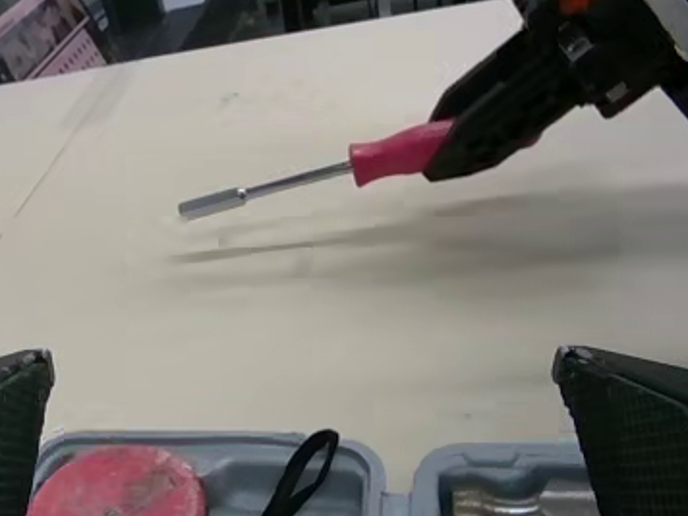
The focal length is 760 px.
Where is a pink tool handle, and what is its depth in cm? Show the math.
Position in the image: (406, 153)
Opposite edges: (352, 165), (442, 143)
Apparent size = sqrt((442 - 352)^2 + (165 - 143)^2) = 93 px
Actual size: about 4.1 cm
Depth = focal length * actual size / apparent size = 760 * 4.1 / 93 = 33.5 cm
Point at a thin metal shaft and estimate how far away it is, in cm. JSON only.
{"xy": [230, 198], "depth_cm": 38.6}
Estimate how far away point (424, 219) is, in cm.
35.1
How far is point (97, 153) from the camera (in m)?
0.527
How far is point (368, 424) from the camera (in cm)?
25.9
